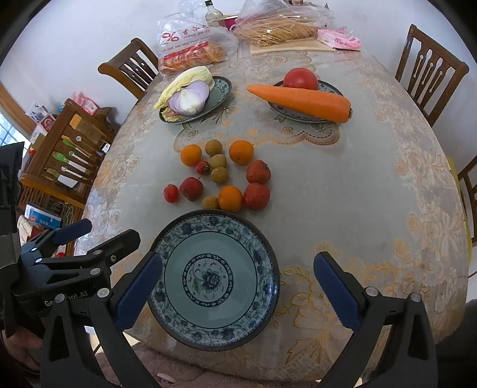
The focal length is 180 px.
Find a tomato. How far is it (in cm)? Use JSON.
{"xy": [302, 78], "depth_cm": 25.5}
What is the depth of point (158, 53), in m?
0.44
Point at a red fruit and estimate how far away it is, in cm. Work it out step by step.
Location: (191, 187)
Edge pixels: (183, 181), (200, 195)
Size in the image = √((200 − 183)² + (195 − 181)²) = 22 px
Physical size ≈ 3.1 cm
Depth = focal length × physical size / size in the image = 180 × 3.1 / 22 = 25.4 cm
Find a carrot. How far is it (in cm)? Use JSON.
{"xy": [331, 106], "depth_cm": 21.2}
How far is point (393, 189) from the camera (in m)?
0.20
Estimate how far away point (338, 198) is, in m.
0.21
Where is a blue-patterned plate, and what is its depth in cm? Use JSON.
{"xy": [214, 297], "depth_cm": 19.7}
